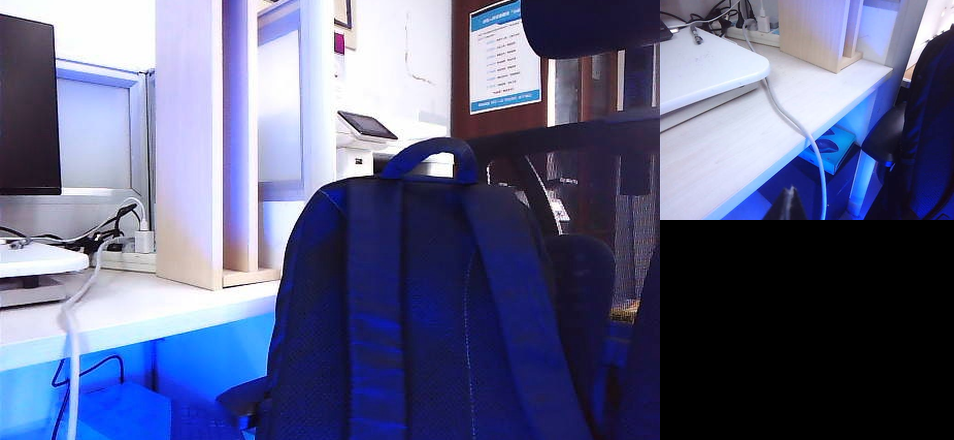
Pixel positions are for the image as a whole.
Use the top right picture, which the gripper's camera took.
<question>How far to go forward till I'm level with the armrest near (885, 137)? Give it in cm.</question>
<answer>Approx. 30.1 centimeters</answer>
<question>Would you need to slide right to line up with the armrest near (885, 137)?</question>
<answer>Yep</answer>
